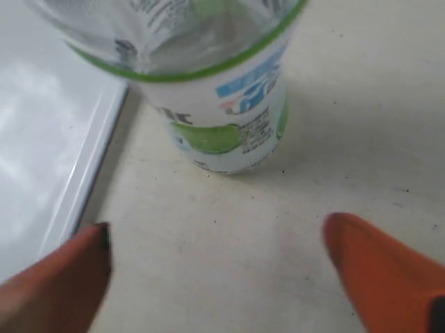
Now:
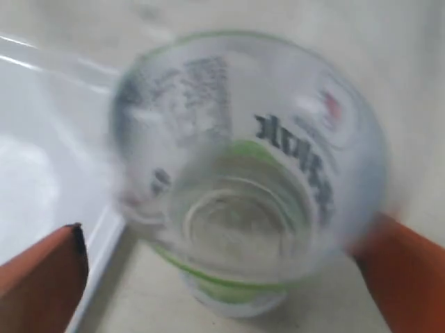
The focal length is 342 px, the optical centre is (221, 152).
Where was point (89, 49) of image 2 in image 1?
out of view
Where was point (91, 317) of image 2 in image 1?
[102, 182]
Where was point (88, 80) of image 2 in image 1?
out of view
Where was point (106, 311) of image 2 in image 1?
[114, 176]
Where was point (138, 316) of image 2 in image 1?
[143, 178]
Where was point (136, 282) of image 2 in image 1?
[137, 151]
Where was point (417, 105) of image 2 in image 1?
out of view
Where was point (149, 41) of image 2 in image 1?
out of view
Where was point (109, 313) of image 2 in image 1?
[117, 178]
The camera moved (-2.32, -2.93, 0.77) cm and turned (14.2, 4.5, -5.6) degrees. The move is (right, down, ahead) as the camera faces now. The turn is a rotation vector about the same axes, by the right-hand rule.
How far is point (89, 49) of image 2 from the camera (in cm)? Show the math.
In image 1: out of view, so can't triangulate
Estimated depth ≈ 27.5 cm
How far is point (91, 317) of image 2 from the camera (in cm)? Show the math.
In image 1: (102, 182)
Lens distortion: small
With the camera's turn undone = (102, 182) rotated by (-14.2, -4.5, 5.6) degrees = (57, 259)
Shift in y = 259 − 317 = -58 px
Pixels from centre = 259 − 152 = 107 px
Depth = (focal length × move down − pixels from centre × move ahead) / shift = (342 × (-2.93) − 107 × 0.77) / (-58) = (-1002.06 − 82.39) / (-58) = -1084.45 / (-58) = 18.7 cm
